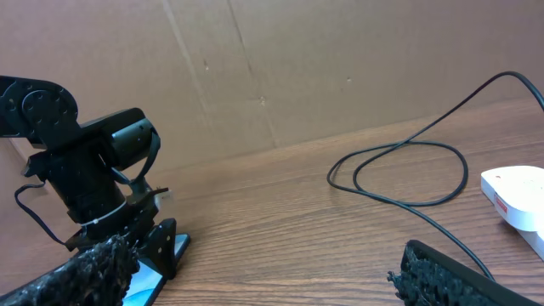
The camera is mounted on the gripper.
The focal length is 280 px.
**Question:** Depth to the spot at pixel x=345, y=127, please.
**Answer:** ~609 mm

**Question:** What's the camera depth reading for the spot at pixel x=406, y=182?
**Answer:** ~397 mm

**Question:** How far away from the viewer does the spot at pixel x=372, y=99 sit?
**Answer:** ~573 mm

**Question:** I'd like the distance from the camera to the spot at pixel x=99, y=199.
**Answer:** ~323 mm

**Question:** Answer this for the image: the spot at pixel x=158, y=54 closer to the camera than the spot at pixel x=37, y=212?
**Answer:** yes

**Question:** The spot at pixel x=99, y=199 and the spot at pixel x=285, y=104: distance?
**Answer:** ~409 mm

